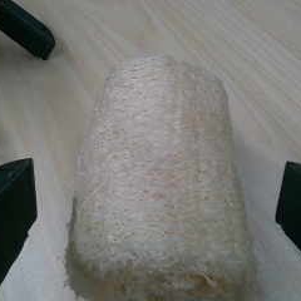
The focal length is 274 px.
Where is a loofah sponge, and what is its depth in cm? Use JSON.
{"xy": [161, 182], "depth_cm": 7.9}
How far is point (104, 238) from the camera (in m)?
0.07
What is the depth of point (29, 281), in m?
0.13
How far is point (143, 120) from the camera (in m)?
0.09
